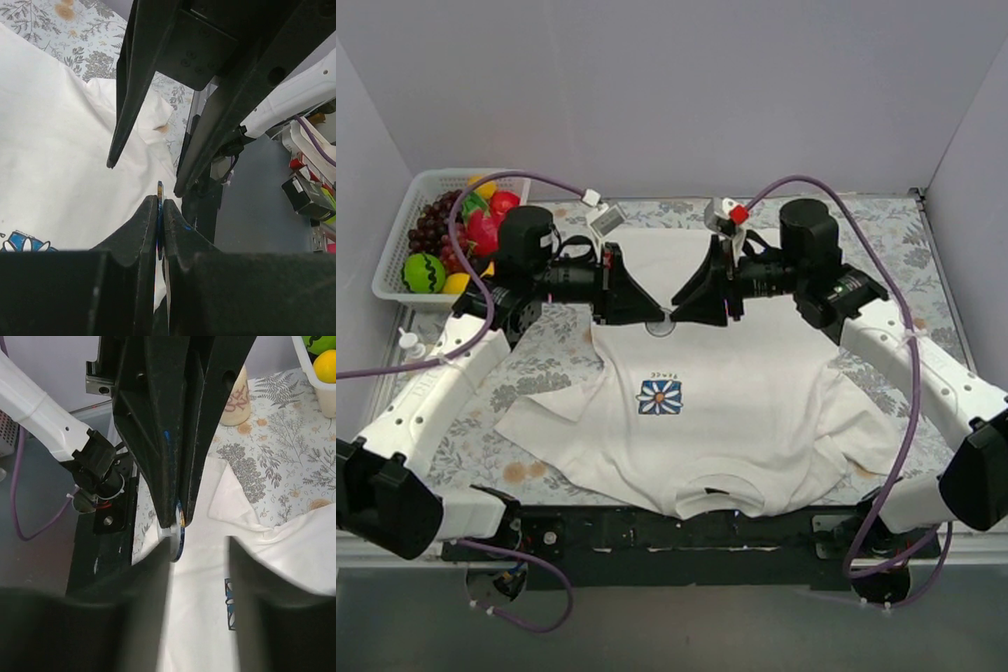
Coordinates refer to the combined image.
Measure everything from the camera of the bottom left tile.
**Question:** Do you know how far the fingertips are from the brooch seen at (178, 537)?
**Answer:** 1.1cm in a straight line.

